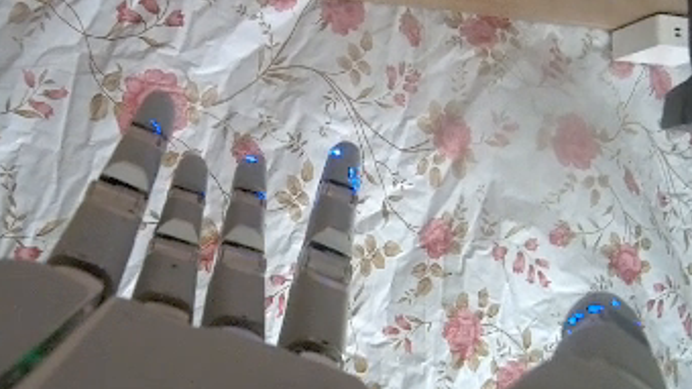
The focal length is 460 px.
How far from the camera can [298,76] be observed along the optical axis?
1.853 feet

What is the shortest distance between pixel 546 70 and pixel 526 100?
0.064m

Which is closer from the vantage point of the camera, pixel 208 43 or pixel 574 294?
pixel 208 43

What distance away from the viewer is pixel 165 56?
50.2 centimetres

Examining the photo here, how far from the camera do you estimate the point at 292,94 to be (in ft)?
1.834

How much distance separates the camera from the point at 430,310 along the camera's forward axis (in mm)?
593

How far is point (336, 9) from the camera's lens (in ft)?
1.956

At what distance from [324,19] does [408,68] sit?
123 mm

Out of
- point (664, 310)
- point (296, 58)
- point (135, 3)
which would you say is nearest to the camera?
point (135, 3)

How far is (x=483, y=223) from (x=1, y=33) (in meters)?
0.595

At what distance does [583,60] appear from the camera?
0.739m

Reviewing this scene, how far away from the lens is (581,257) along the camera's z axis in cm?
66.0

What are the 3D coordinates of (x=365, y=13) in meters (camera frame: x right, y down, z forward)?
(0.019, -0.214, 0.609)

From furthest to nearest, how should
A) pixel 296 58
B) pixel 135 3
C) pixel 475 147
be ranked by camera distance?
pixel 475 147
pixel 296 58
pixel 135 3

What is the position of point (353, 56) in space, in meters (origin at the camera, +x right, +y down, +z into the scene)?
(0.004, -0.160, 0.593)

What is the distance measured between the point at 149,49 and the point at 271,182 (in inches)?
7.66

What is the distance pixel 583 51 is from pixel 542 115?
0.143m

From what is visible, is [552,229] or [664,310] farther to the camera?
[664,310]

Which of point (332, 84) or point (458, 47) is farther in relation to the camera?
point (458, 47)

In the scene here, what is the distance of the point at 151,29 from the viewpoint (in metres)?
0.498

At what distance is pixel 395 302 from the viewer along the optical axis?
0.585 m

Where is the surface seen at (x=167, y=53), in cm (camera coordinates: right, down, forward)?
(-20.5, -14.7, 50.3)

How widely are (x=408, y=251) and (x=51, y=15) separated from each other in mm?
481
